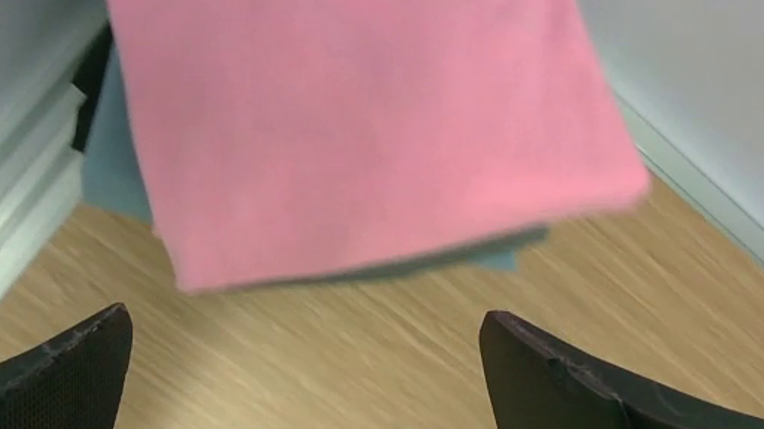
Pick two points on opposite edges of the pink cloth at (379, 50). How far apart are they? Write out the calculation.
True size ≈ 21.8 cm
Edge pixels: (127, 98), (577, 13)
Size in the image = √((577 - 127)² + (98 - 13)²) = 458 px
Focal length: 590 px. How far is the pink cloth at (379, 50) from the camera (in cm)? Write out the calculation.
Depth = focal length · true size / size in the image = 590 · 21.8 / 458 = 28.1 cm
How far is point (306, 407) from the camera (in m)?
0.377
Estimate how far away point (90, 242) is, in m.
0.352
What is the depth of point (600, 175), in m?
0.268
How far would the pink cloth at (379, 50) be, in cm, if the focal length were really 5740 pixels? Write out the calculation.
Depth = focal length · true size / size in the image = 5740 · 21.8 / 458 = 273.2 cm
